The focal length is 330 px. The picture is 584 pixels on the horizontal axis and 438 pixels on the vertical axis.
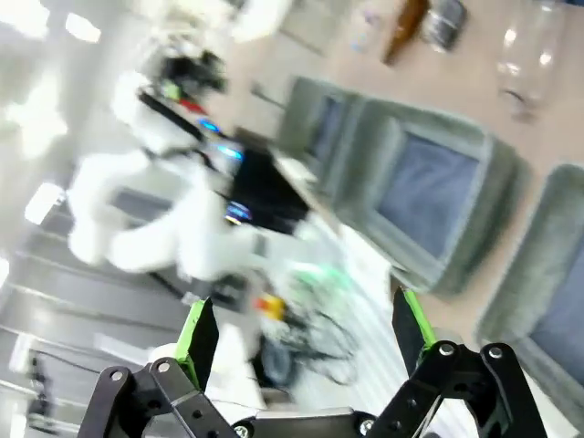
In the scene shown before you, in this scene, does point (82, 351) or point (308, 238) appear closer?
point (308, 238)

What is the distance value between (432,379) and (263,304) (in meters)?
1.014

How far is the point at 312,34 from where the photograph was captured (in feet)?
7.296

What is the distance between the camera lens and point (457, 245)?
35.8 centimetres

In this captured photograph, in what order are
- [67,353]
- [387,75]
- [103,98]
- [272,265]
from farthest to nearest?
[103,98] > [67,353] > [272,265] > [387,75]

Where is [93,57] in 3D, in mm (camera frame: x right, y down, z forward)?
(-2452, -2056, 3239)

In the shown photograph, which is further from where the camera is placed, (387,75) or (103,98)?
(103,98)

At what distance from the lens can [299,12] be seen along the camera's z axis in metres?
1.981

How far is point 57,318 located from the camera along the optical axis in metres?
2.520

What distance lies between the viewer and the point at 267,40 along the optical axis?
62.72 inches

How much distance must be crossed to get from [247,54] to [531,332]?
1970 mm

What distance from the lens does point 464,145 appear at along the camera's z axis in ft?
1.481

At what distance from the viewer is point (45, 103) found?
255.5cm

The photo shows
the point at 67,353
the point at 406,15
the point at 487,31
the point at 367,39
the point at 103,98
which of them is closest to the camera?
the point at 487,31

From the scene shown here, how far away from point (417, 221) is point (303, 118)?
46.3cm

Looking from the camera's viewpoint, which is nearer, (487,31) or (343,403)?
(487,31)

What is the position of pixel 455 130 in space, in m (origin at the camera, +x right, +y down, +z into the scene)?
(0.232, -0.134, 0.422)

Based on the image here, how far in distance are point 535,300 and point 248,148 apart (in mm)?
1649

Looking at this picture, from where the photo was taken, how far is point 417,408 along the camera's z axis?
7.5 centimetres

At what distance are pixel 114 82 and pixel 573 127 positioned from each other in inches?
199.08

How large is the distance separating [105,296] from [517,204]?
364.2cm

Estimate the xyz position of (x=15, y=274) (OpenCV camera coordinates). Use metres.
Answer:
(-2.805, 0.504, 2.527)

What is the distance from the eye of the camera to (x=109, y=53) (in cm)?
376.6
